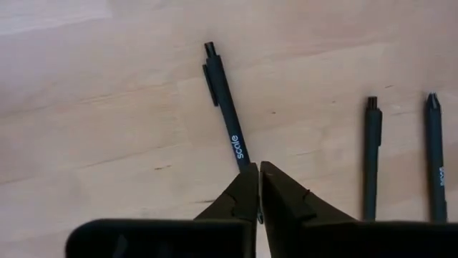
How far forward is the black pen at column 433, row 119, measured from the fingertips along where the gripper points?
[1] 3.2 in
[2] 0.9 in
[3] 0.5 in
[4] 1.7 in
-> 1
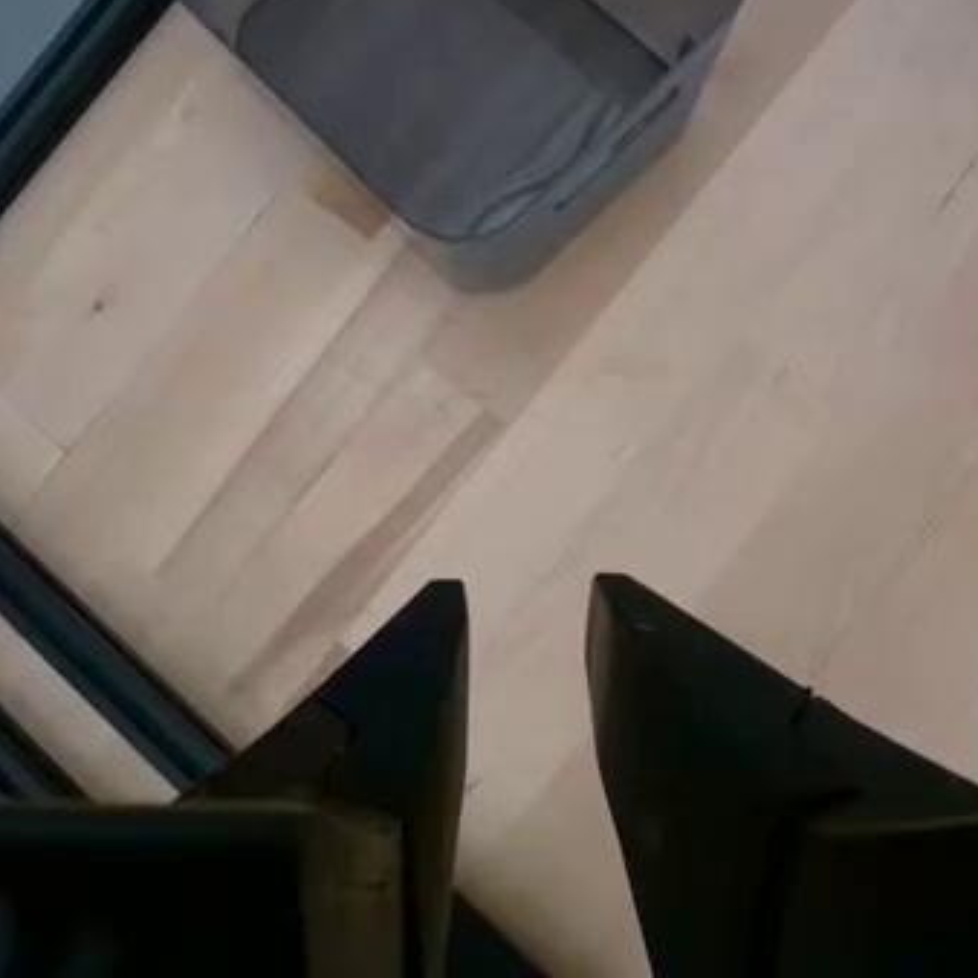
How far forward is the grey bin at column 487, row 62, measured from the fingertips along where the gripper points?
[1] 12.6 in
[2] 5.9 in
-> 1
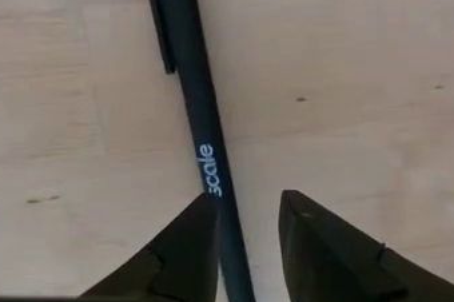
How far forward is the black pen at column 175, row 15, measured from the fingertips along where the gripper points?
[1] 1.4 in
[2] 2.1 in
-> 1
